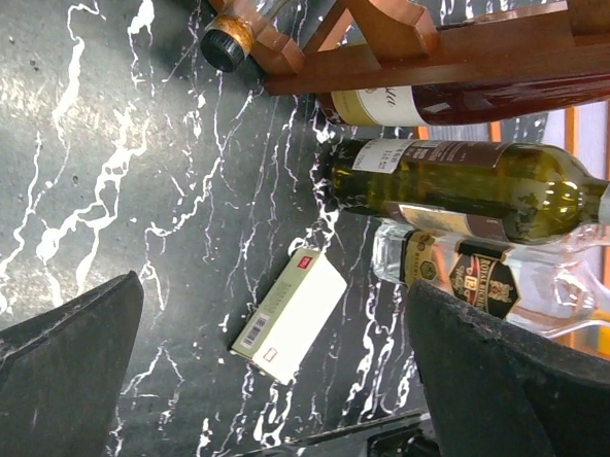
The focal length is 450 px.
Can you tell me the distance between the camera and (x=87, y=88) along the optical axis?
273 millimetres

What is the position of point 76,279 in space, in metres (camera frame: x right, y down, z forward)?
(-0.153, 0.034, 0.288)

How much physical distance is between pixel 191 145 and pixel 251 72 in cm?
8.1

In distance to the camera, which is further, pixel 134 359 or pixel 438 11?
pixel 438 11

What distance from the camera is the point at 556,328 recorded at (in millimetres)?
540

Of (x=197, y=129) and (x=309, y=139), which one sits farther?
(x=309, y=139)

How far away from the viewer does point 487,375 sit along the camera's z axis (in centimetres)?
9.3

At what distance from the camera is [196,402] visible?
0.375 meters

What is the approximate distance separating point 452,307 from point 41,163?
0.835 feet

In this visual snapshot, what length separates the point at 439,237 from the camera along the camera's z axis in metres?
0.456

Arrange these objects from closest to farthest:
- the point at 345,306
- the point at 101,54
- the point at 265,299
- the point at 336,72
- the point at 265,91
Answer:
the point at 101,54, the point at 336,72, the point at 265,91, the point at 265,299, the point at 345,306

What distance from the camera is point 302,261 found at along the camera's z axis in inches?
16.09

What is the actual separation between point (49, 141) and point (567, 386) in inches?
11.30

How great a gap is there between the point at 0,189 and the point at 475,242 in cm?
38.6

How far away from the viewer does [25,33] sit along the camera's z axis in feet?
0.803

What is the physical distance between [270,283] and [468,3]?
16.97 inches

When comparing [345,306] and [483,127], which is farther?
[483,127]

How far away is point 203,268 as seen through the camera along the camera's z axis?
14.07 inches

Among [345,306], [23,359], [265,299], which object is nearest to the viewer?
[23,359]

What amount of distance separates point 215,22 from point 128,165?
111 mm

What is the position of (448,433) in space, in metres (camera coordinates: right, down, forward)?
(0.036, 0.051, 0.113)

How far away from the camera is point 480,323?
101 mm

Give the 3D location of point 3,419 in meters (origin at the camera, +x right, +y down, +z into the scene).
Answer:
(-0.051, 0.033, 0.072)
